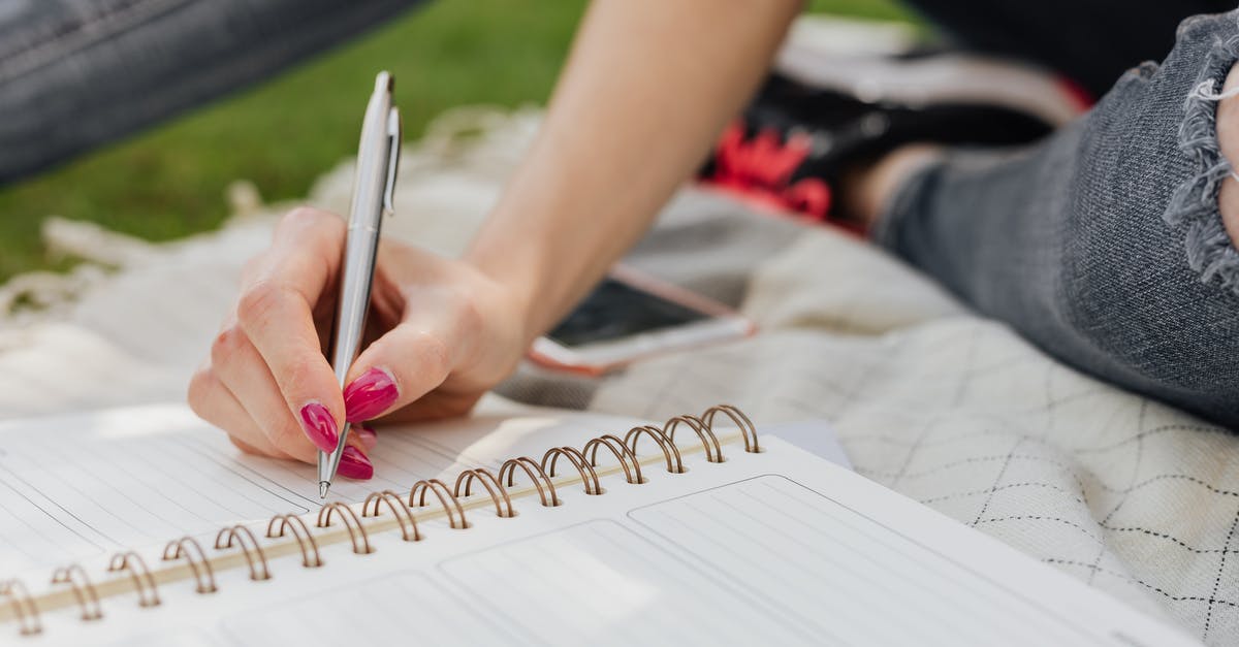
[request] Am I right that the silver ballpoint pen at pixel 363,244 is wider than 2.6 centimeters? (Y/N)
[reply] N
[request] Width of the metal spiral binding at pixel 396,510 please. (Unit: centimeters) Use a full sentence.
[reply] For the metal spiral binding at pixel 396,510, the width is 1.5 centimeters.
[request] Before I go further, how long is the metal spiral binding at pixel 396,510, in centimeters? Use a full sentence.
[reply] The maximum extent of the metal spiral binding at pixel 396,510 is roughly 21.4 centimeters.
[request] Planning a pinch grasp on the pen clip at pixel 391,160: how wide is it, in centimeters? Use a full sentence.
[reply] A grasp on the pen clip at pixel 391,160 requires a jaw opening of about 0.4 centimeters.
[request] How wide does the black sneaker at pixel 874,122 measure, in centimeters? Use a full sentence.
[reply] The black sneaker at pixel 874,122 is approximately 9.7 centimeters in width.
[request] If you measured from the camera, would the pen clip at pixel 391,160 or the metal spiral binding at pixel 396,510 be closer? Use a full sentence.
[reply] Of the two, the pen clip at pixel 391,160 and the metal spiral binding at pixel 396,510, the one nearest the camera is the metal spiral binding.
